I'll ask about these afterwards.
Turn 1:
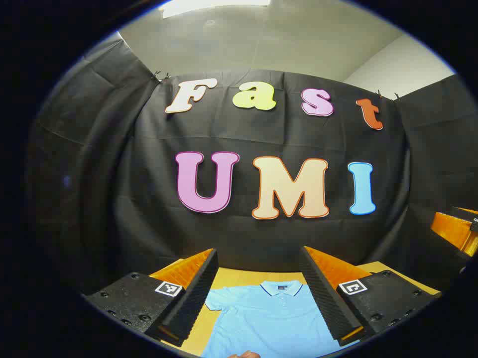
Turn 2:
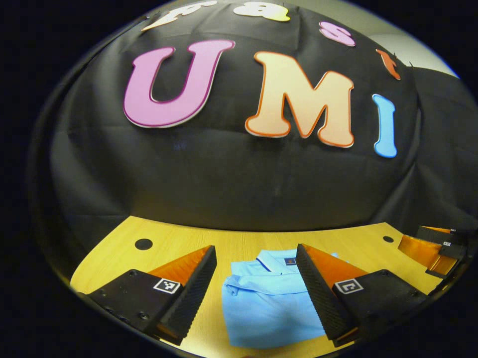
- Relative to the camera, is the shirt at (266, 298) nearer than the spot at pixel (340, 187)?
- yes
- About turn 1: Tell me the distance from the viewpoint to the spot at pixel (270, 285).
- 0.473 m
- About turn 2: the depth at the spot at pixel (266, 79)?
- 0.316 m
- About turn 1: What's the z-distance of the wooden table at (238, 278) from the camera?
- 0.557 m
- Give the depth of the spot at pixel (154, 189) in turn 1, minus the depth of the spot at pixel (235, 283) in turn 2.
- 0.458 m
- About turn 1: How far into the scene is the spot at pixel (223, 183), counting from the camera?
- 0.664 m
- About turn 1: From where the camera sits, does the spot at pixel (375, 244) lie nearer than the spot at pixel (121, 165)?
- yes
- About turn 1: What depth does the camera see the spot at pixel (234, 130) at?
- 0.730 m
